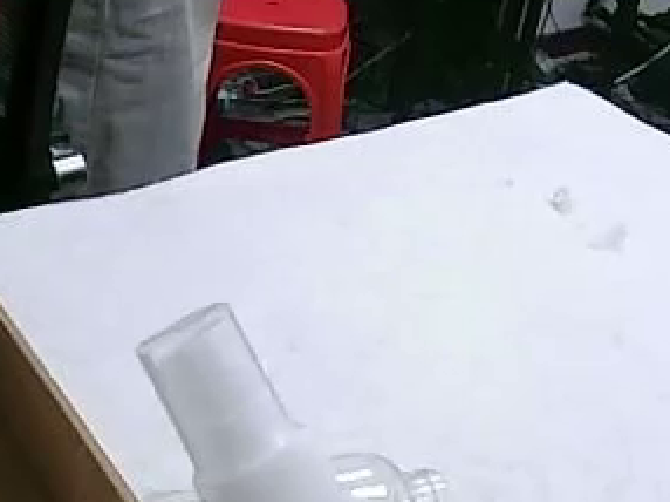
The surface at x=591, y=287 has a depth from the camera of 0.57 m.
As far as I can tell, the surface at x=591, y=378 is 0.51 m from the camera.
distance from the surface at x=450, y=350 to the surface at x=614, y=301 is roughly 0.10 m
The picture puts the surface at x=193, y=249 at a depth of 0.54 m.
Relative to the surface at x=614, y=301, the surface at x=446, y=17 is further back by 1.68 m.
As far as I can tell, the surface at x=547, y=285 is 0.56 m from the camera.
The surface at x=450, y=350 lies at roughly 0.50 m from the camera.
